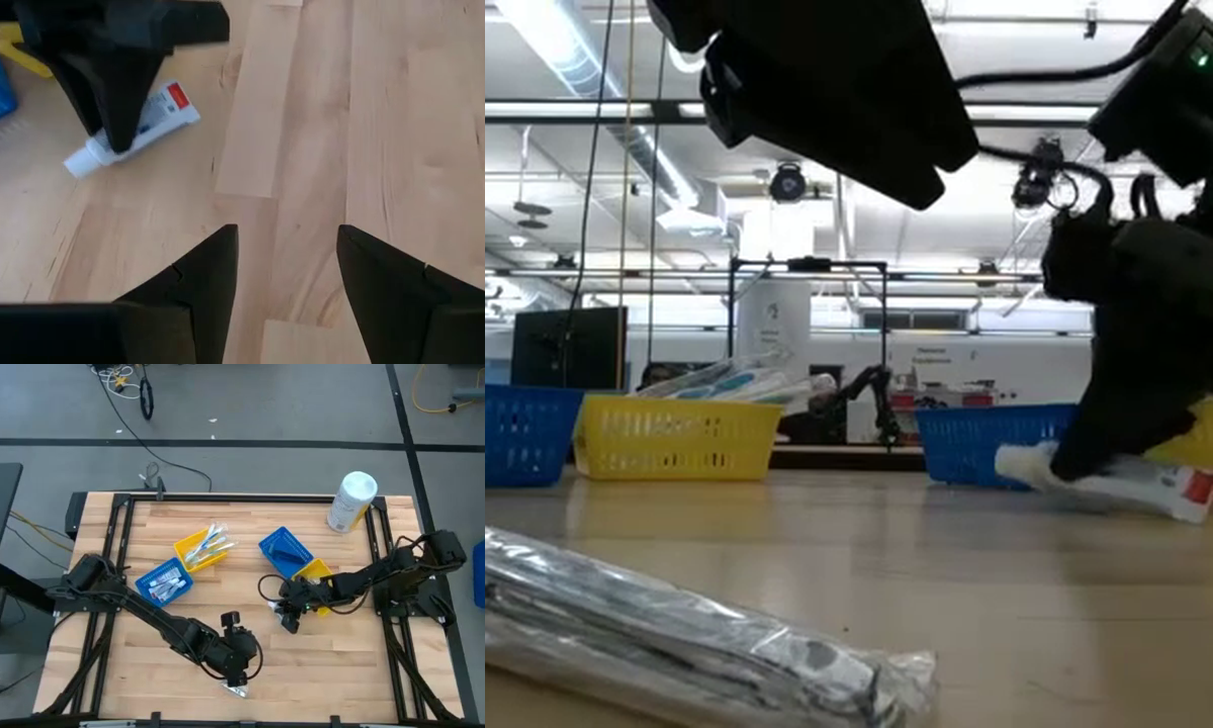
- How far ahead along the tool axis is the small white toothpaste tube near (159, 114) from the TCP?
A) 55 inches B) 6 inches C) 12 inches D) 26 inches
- B) 6 inches
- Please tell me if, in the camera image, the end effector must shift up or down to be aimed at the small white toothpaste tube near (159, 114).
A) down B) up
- B) up
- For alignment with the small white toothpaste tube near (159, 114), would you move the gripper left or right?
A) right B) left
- B) left
